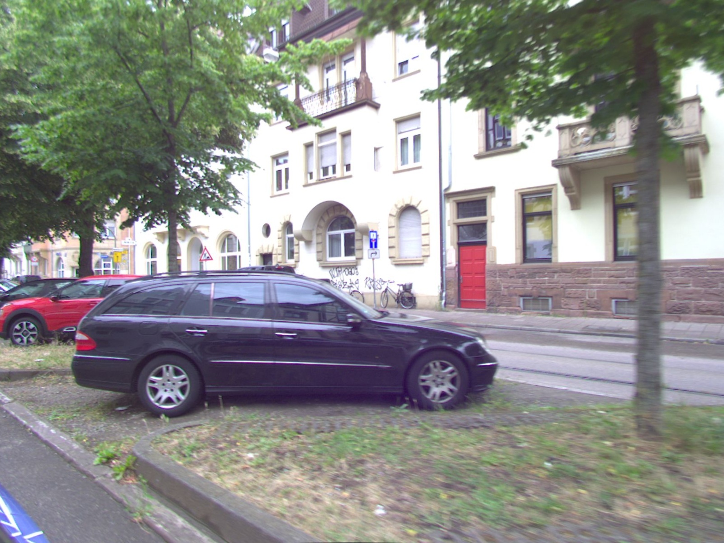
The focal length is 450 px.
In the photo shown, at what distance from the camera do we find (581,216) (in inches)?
537

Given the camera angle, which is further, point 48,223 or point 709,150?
point 48,223

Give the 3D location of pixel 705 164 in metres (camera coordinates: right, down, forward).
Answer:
(8.78, -2.66, 11.66)

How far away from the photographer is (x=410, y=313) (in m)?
5.49

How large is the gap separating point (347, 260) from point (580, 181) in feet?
32.7

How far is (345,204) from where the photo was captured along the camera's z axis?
18899 millimetres

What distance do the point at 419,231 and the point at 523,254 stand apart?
422 cm

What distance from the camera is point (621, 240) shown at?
13.3 meters

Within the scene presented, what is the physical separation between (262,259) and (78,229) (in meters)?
12.0

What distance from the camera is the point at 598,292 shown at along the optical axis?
13.3 m

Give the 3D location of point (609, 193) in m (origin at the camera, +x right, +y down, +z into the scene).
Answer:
(7.16, -2.19, 13.19)

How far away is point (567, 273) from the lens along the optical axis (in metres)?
13.8

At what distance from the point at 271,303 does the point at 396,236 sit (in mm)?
13697

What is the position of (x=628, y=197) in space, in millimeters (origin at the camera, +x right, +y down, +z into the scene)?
(7749, -2103, 13234)

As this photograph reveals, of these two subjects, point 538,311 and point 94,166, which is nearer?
point 94,166

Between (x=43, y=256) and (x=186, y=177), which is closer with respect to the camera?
(x=186, y=177)

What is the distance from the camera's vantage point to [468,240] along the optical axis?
16.2 meters

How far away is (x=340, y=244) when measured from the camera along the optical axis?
69.0 feet

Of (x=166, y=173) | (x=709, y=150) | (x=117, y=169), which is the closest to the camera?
(x=117, y=169)

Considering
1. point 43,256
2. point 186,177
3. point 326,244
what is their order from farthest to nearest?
point 43,256 → point 326,244 → point 186,177

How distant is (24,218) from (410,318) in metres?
15.7

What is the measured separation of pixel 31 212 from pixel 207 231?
1450 cm

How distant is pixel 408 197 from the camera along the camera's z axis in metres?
17.6
